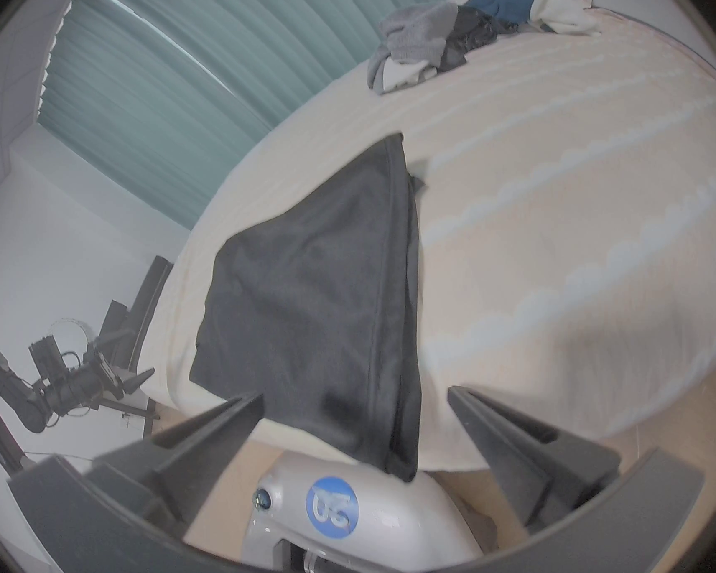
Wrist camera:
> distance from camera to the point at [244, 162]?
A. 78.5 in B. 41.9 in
B
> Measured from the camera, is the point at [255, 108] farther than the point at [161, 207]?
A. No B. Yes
A
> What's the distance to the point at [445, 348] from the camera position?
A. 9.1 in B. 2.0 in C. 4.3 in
C
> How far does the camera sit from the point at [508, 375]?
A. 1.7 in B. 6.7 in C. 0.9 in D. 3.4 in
D
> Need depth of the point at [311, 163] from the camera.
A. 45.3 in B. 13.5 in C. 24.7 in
B
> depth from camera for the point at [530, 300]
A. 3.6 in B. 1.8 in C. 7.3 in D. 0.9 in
A
